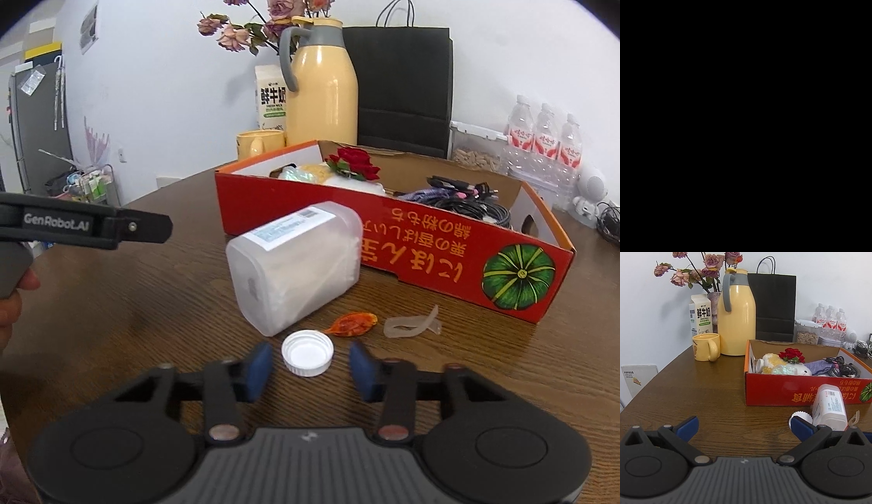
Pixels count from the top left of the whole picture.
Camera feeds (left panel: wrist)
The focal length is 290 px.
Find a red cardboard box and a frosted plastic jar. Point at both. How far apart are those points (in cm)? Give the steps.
Red cardboard box: pixel (445, 255), depth ≈ 20.0 cm
Frosted plastic jar: pixel (294, 267), depth ≈ 16.7 cm
Difference across the image ≈ 11.1 cm
Depth difference = 20.0 - 16.7 = 3.3 cm
Total distance = √(difference across the image² + depth difference²) = √(11.1² + 3.3²) = 11.6 cm
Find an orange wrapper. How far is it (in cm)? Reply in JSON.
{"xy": [355, 324], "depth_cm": 18.3}
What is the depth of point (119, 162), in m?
1.370
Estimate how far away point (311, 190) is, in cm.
22.5
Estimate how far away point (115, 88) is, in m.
1.071
